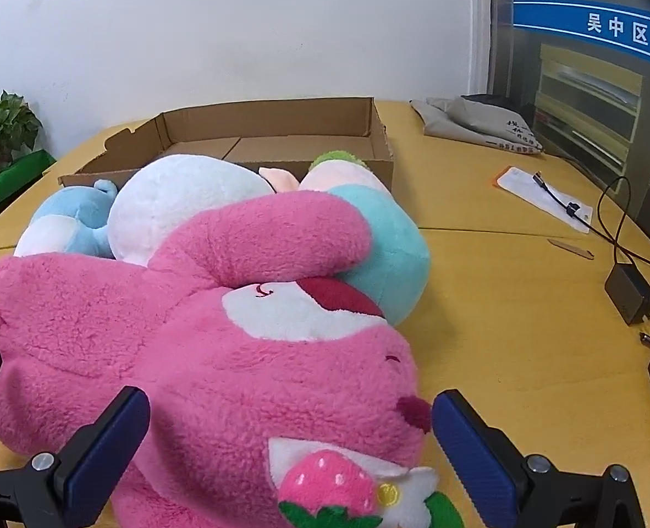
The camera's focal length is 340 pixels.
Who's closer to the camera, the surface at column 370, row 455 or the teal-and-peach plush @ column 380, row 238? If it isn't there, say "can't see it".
the surface at column 370, row 455

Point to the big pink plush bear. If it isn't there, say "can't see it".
column 199, row 348

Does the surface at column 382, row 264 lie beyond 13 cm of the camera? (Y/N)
Y

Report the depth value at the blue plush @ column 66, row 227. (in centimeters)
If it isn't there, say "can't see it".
26.6 cm

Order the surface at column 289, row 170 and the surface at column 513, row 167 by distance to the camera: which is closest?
the surface at column 289, row 170

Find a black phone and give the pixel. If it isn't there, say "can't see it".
can't see it

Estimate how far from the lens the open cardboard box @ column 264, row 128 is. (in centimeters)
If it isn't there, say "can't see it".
64.4 cm

